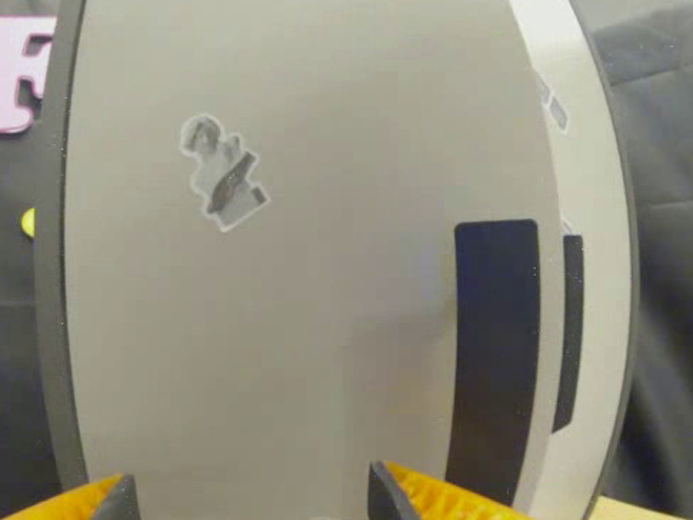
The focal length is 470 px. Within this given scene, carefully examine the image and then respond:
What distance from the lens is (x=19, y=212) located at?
736 millimetres

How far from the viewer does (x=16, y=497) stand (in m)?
0.642

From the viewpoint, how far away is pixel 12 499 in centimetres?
63.5

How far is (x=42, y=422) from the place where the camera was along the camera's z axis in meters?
0.709

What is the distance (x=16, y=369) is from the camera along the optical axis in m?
0.694

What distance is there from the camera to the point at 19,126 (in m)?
0.747

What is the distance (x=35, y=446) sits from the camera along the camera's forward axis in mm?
690
